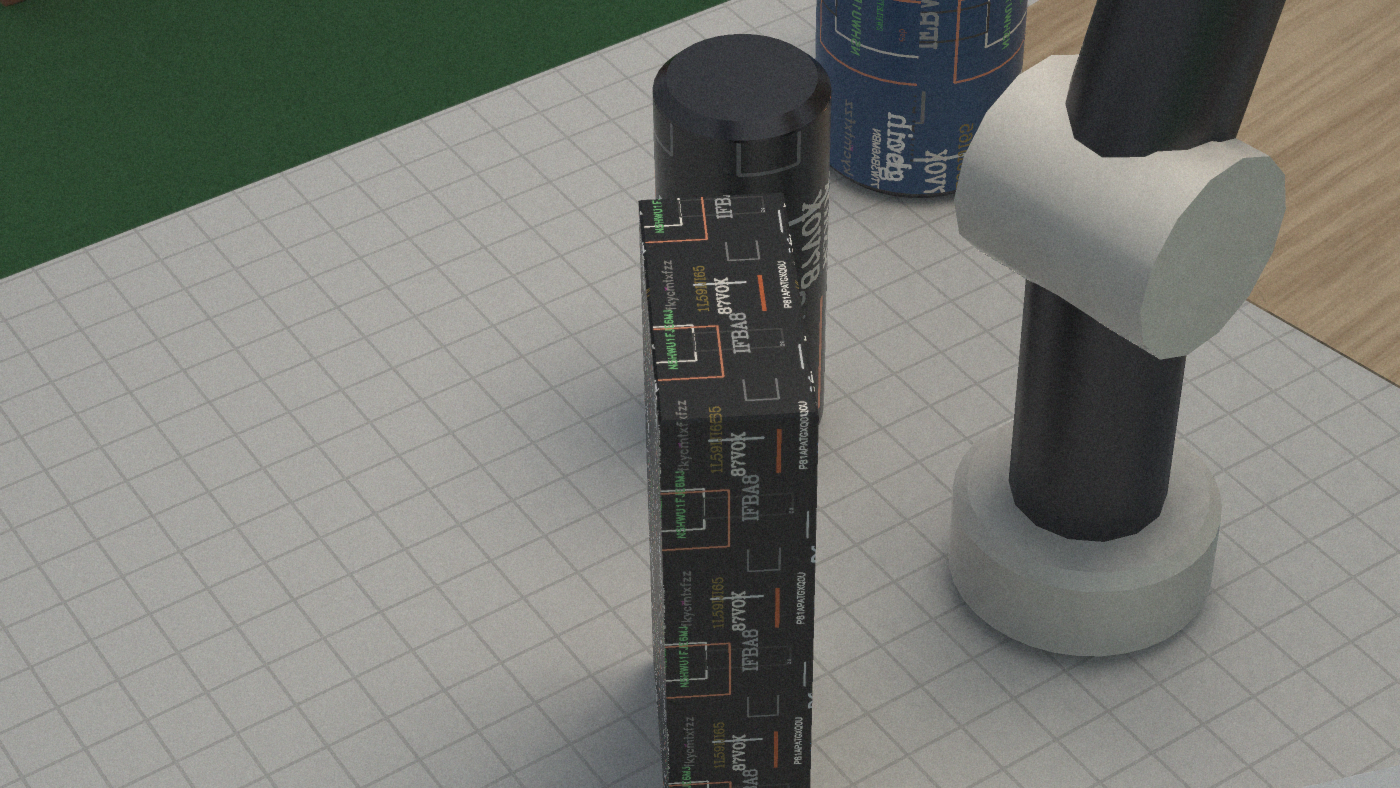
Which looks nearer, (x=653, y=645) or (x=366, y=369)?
(x=653, y=645)

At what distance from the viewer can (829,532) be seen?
866mm

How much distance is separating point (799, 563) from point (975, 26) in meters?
0.32

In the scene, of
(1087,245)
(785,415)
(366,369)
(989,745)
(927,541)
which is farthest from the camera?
(366,369)

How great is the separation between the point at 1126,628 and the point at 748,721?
0.15 m

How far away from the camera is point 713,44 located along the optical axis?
2.730 feet

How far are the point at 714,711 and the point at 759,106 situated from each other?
19.1 centimetres

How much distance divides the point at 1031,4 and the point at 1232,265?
0.36 metres

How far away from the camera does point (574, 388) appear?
91.9 cm

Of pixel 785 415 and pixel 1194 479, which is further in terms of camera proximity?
pixel 1194 479

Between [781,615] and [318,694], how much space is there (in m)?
0.18

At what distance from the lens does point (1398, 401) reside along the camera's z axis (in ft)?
2.98

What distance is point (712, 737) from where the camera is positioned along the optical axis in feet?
2.37

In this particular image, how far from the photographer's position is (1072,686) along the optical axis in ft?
2.68

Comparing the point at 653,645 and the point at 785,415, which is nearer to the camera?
the point at 785,415

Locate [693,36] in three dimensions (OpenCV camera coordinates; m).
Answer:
(-0.003, -0.138, 1.073)

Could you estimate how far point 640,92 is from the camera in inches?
41.17

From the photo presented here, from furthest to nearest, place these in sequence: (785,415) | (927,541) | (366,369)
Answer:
(366,369)
(927,541)
(785,415)

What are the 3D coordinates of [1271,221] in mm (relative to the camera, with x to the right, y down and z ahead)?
(155, -47, 754)

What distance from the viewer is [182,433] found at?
904 mm

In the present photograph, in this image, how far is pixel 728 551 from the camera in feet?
2.22

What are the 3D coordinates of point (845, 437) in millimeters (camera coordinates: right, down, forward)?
(47, 14, 899)

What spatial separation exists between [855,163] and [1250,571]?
0.22 metres
